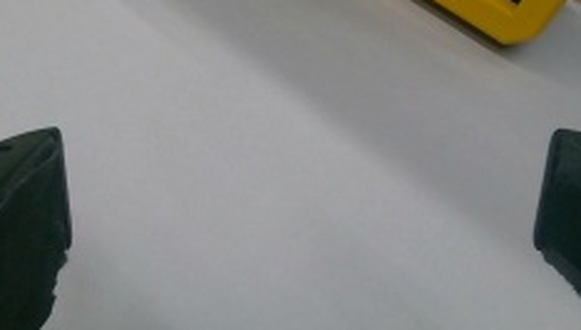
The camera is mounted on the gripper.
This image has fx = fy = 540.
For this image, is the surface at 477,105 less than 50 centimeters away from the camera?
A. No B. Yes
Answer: B.
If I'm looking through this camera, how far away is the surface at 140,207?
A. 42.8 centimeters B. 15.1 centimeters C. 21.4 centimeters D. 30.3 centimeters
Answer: B.
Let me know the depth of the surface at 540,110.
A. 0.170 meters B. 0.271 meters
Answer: B.
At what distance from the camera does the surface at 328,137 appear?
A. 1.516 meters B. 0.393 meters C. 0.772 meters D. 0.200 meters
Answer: D.
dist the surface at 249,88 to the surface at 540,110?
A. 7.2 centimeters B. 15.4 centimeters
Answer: B.
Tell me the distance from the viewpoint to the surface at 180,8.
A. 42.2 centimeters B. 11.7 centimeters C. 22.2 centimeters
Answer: C.
